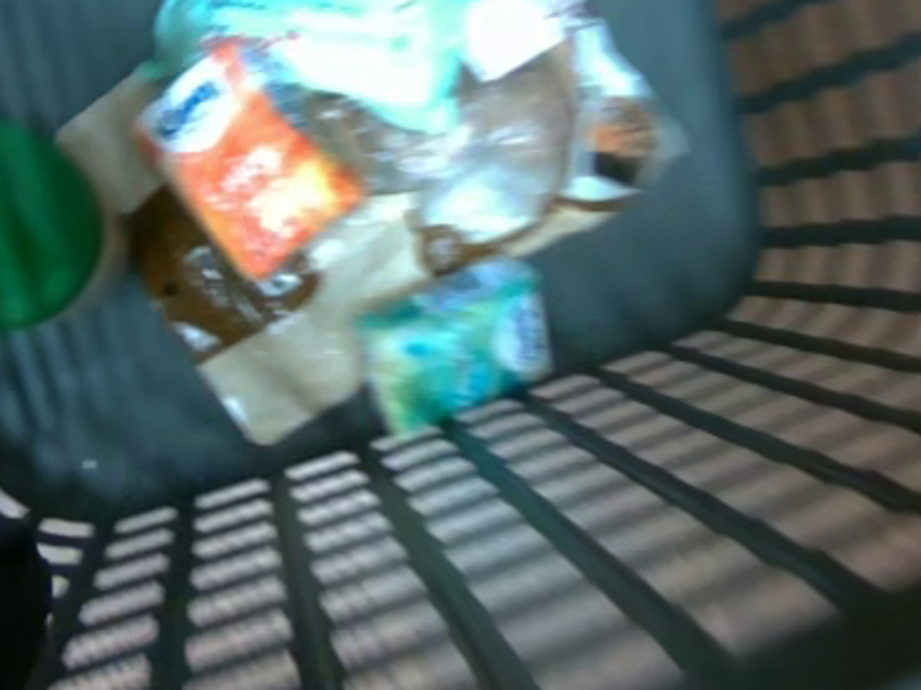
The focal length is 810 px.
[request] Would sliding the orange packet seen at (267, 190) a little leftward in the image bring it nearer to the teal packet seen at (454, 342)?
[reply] No.
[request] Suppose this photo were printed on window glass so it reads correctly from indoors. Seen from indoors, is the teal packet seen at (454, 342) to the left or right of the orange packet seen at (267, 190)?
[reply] Right.
